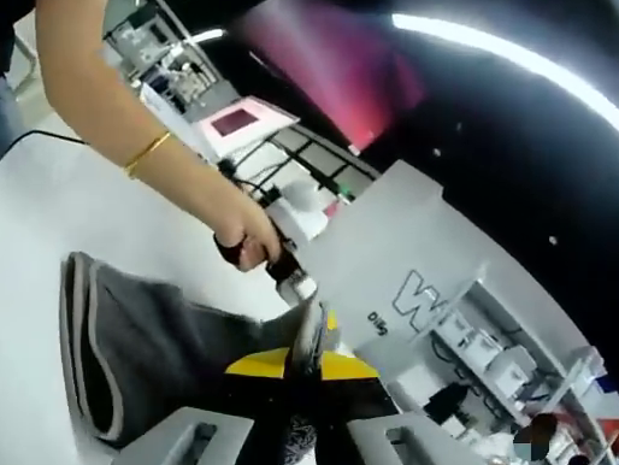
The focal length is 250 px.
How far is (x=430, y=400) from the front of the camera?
1755 mm

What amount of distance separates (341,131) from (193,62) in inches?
210.41

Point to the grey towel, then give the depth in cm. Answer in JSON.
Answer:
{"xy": [164, 355], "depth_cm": 17.9}

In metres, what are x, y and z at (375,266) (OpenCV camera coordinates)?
(0.743, 0.385, 2.801)

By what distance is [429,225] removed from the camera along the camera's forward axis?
9.123ft

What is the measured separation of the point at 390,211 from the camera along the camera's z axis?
115.71 inches

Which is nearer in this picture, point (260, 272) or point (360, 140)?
point (360, 140)

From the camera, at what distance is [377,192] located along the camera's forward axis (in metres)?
3.06

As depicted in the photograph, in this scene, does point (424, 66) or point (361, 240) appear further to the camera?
point (361, 240)

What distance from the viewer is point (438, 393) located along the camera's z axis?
5.804 ft

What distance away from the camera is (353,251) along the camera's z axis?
2898mm

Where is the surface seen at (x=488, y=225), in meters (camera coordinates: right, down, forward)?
(2.146, -0.084, 2.511)

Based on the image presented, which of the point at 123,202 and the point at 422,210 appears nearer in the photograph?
the point at 123,202

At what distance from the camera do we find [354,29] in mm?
607

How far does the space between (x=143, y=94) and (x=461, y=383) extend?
3.10 meters

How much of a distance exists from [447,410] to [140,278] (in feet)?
8.39

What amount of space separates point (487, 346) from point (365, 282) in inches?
59.85

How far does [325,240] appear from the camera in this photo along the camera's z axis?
2998mm

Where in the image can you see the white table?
(1, 294)
